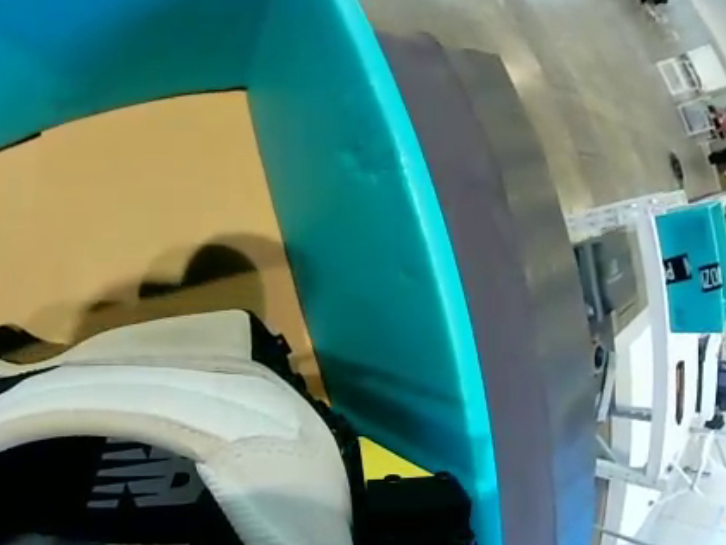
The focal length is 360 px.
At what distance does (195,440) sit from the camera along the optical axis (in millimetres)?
64

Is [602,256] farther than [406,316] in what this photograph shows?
Yes

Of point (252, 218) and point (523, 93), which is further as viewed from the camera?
point (523, 93)

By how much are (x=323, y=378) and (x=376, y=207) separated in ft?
0.441

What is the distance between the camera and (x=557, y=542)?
326 millimetres

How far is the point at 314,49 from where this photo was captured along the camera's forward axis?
0.123m

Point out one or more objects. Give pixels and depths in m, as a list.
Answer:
- teal shoebox (349, 178): 0.129 m
- white sneaker (156, 418): 0.064 m

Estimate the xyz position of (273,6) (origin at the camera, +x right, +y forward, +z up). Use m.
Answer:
(-0.040, 0.140, 0.133)

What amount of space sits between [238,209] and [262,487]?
0.578ft

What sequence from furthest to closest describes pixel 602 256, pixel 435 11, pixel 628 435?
pixel 628 435 > pixel 435 11 > pixel 602 256

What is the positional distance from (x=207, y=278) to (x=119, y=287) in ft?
0.175

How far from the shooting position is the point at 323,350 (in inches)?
8.03

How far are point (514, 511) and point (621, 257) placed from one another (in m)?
0.976

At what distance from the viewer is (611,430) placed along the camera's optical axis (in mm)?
1717

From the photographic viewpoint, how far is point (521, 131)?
1.156 feet

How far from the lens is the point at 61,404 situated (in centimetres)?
6.0

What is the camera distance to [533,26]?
1959 millimetres

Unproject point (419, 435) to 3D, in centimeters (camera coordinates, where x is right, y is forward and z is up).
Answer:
(2.3, 12.8, -6.2)
